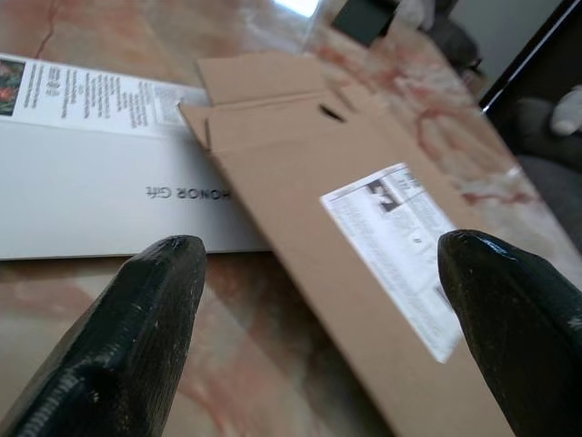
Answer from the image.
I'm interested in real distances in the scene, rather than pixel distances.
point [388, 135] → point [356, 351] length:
193 mm
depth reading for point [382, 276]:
187 mm
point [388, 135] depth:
296 mm
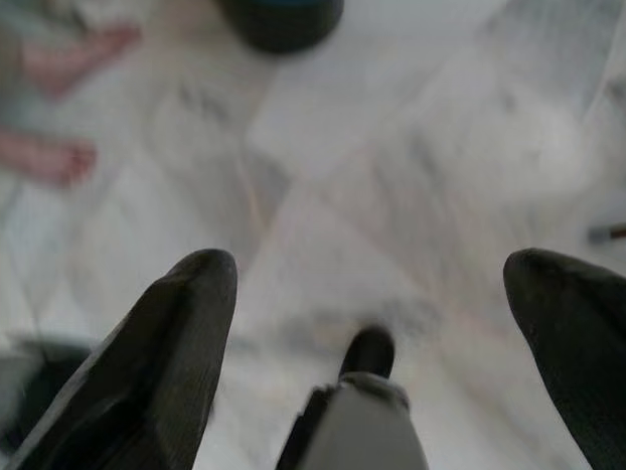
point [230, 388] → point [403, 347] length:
285 mm
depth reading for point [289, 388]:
648 mm
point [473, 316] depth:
633 mm
